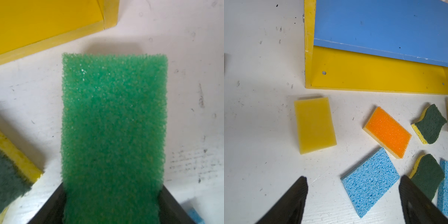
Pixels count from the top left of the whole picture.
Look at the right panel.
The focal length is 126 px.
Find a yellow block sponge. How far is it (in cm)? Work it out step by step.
Position in the image: (314, 125)
Endpoints: (297, 127), (332, 122)
Size in the image = sqrt((332 - 297)^2 + (127 - 122)^2) = 35 px
True size: about 6.8 cm
Depth = focal length * true size / size in the image = 126 * 6.8 / 35 = 24.5 cm
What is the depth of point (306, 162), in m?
0.25
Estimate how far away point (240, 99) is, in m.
0.25
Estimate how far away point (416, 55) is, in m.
0.24
